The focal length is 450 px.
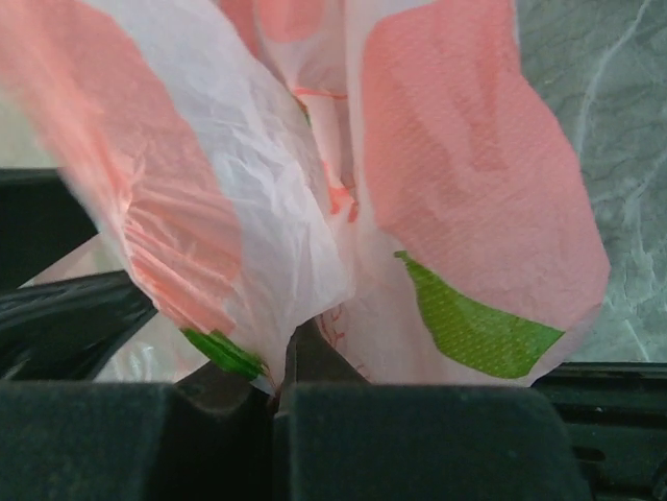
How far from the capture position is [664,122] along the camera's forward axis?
15.9 cm

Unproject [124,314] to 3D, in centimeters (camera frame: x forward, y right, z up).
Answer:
(12.3, -5.8, -1.8)

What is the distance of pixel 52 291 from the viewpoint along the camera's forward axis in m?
0.110

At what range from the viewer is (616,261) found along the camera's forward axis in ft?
0.589

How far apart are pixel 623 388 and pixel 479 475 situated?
0.201m

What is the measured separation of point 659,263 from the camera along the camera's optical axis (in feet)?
0.566

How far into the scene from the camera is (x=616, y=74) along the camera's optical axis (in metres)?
0.162

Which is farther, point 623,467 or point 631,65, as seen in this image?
point 623,467

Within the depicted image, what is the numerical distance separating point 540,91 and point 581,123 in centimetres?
1.9

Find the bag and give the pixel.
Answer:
[295, 208]

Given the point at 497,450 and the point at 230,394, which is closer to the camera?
the point at 497,450

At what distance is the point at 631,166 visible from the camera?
0.168 m

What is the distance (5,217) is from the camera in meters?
0.138

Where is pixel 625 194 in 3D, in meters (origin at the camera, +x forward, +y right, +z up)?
(0.171, 0.107, 0.021)

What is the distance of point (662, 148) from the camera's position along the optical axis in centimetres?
16.2

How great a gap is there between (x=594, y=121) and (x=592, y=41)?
0.028 meters

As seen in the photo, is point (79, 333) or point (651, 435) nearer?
point (79, 333)
